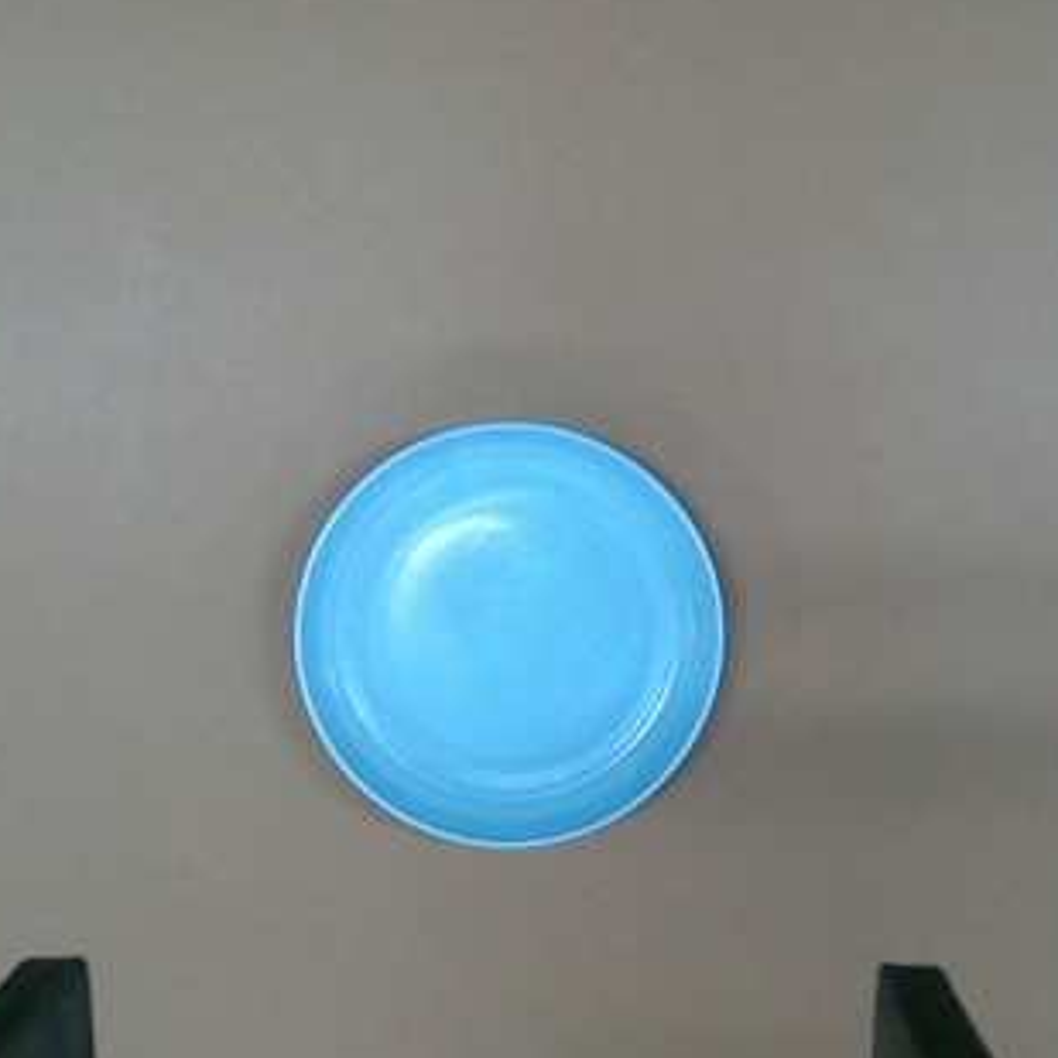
(1) Looking at the picture, what's the actual width of the blue plate, in centimetres? Tell me briefly.
Solution: The blue plate: about 20.0cm.
(2) In this picture, how far from the camera is the blue plate, in centimetres? Tell me briefly.
Solution: Somewhere near 63.9cm.
